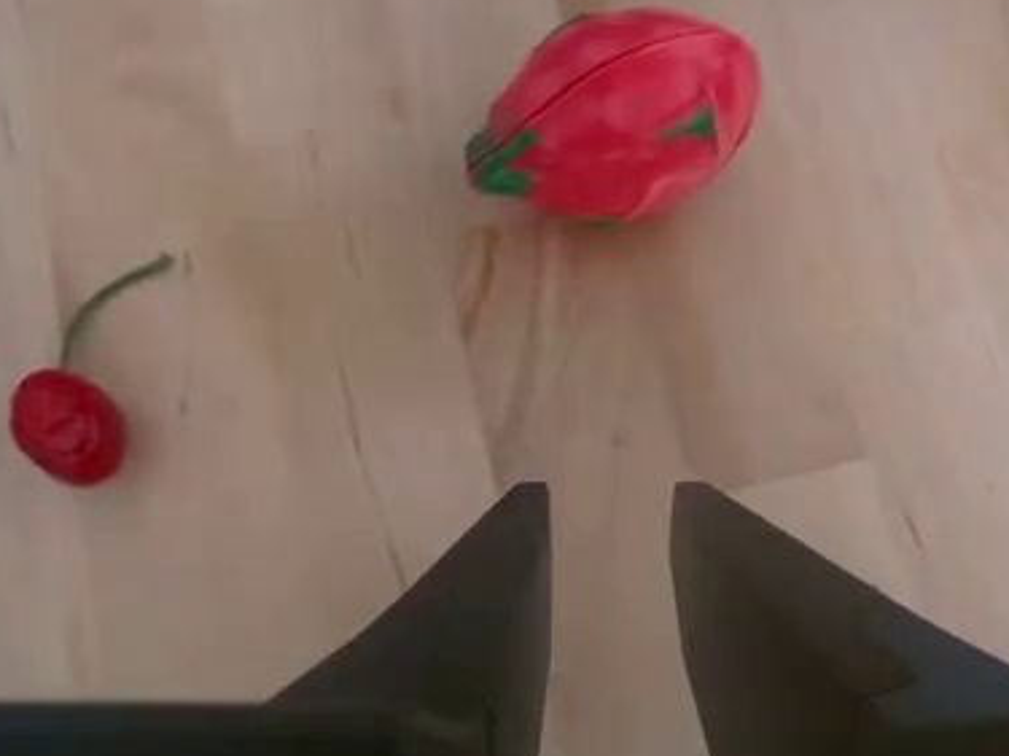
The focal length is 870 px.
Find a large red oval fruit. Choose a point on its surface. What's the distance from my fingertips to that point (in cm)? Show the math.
Where the fingertips would meet: pixel (622, 510), depth ~ 10.9 cm
Large red oval fruit: pixel (620, 117), depth ~ 18.5 cm
Ahead = object depth - fingertip depth = 18.5 - 10.9 = 7.6 cm
Right of the fingertips ~ 0.7 cm
Down from the fingertips ~ -7.1 cm
Distance = sqrt(ahead**2 + right**2 + down**2) = sqrt(7.6**2 + 0.7**2 + (-7.1)**2) = 10.4 cm
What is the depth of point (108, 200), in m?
0.216
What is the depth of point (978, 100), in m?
0.249
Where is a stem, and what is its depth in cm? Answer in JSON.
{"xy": [160, 262], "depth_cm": 21.3}
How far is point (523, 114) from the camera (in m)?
0.188
